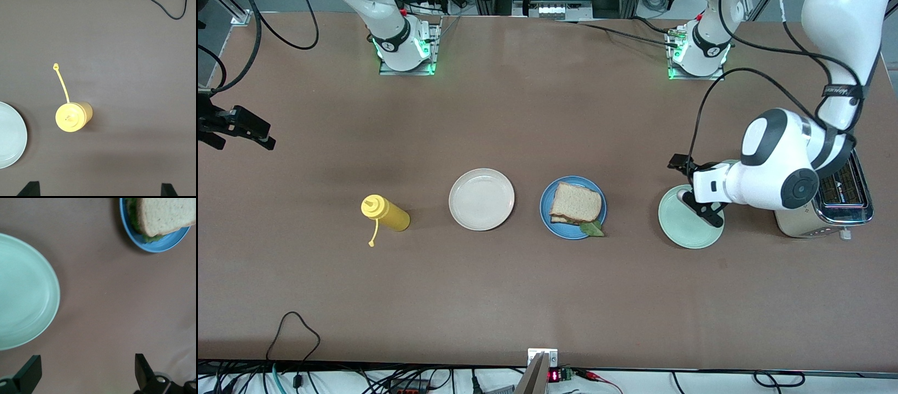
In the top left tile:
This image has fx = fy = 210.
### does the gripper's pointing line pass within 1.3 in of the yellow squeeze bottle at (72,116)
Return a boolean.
false

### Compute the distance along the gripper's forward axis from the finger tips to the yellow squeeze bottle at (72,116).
approximately 26 cm

